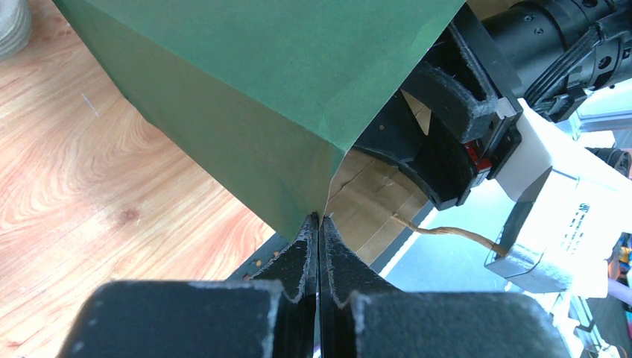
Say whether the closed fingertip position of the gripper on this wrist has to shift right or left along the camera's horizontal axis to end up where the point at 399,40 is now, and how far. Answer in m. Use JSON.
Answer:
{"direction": "right", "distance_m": 0.028}

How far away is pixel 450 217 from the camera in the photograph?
1.702 feet

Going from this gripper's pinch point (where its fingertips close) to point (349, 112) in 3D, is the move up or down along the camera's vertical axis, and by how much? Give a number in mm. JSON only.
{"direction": "up", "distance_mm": 40}

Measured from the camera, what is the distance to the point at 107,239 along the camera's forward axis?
11.59 inches

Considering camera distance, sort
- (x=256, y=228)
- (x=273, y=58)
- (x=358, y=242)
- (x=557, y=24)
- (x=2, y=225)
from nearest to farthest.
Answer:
(x=273, y=58) → (x=557, y=24) → (x=358, y=242) → (x=2, y=225) → (x=256, y=228)

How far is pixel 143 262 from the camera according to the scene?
31.0cm

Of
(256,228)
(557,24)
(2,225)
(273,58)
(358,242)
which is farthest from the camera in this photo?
(256,228)

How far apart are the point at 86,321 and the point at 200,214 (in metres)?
0.319

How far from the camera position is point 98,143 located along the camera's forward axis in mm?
289

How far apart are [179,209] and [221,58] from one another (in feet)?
0.784

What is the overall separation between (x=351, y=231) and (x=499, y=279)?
1.695 feet

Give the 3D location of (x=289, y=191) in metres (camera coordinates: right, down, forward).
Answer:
(-0.015, 0.004, 0.146)

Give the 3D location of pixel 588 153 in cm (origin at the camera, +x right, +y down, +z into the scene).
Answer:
(10.4, -1.1, 12.4)

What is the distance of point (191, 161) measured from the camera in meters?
0.330

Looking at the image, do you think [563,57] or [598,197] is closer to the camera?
[598,197]

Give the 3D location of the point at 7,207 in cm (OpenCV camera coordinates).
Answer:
(-25.7, 2.1, 26.0)

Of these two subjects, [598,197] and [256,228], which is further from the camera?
[256,228]

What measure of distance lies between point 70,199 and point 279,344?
328 mm

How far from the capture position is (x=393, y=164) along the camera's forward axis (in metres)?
0.222

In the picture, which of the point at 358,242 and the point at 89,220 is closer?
the point at 358,242

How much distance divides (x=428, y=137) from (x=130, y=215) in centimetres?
27.5

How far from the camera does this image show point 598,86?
6.53 inches

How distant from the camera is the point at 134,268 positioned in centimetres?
30.6

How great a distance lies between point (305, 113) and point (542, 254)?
10.2 centimetres

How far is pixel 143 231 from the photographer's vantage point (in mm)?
309

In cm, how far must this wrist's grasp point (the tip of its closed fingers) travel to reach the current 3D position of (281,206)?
2.6

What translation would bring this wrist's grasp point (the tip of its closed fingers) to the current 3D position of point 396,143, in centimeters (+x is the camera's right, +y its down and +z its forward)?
(5.1, -4.3, 6.7)
